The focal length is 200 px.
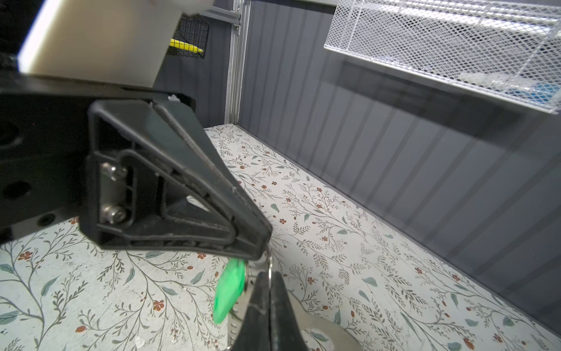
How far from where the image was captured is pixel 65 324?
0.870ft

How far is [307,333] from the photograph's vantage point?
313 millimetres

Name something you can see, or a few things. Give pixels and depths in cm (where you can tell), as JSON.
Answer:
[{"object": "flat grey keyring", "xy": [316, 319]}, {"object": "green tag", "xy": [228, 292], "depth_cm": 9.1}]

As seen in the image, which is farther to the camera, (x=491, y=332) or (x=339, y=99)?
(x=339, y=99)

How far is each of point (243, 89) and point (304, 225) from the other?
0.618 meters

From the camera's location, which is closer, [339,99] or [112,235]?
[112,235]

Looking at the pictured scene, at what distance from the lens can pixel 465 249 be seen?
0.489m

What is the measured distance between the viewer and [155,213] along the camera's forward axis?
0.103m

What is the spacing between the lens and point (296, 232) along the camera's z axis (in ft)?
1.545

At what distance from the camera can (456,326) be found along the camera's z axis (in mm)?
372

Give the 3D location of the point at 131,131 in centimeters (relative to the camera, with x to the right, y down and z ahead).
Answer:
(-5.2, -1.4, 7.3)

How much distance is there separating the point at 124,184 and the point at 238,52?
831mm

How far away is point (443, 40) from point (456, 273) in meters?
0.483

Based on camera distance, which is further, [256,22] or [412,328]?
[256,22]

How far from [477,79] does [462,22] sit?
94 millimetres

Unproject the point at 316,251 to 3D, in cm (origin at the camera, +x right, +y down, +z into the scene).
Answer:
(10.3, 17.0, 44.0)

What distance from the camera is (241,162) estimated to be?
0.663m

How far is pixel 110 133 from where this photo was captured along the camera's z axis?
7.6 cm
